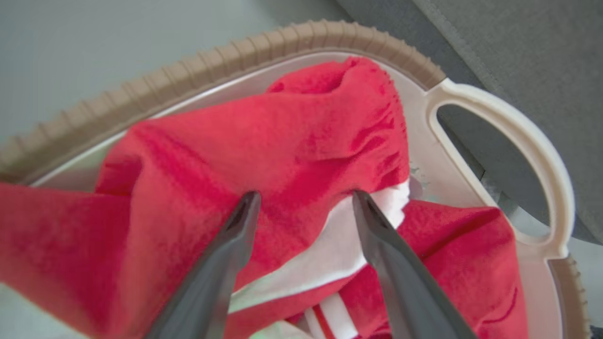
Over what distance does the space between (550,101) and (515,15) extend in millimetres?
70

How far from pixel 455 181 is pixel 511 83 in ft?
0.356

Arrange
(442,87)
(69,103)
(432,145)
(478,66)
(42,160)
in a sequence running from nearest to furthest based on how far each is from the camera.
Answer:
(42,160), (442,87), (432,145), (478,66), (69,103)

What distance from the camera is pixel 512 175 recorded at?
23.0 centimetres

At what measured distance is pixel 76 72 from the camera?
0.216 metres

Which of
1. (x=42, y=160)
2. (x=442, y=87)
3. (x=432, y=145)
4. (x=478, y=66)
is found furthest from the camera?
(x=478, y=66)

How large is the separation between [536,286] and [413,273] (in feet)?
0.400

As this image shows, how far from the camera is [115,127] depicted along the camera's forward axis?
3.30 inches

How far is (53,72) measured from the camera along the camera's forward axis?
0.210 meters

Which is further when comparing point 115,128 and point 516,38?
point 516,38

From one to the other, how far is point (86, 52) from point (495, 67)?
0.376 m

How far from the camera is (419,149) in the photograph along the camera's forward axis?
14.3 centimetres

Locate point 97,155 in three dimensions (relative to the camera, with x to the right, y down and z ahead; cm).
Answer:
(-7.6, -0.9, 8.3)

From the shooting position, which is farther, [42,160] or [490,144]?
[490,144]

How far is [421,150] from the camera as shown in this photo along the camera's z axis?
0.467 ft

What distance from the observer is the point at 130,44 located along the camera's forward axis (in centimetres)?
23.8

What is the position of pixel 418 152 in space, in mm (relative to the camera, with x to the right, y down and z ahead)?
(75, -17, 145)

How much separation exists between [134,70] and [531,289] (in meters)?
0.371

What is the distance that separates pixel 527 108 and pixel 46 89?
427 mm

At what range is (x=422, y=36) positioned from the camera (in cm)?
19.4

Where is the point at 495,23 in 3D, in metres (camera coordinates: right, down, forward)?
(0.139, -0.111, 0.155)

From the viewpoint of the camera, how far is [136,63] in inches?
9.30

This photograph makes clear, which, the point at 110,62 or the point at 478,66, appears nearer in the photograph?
the point at 478,66
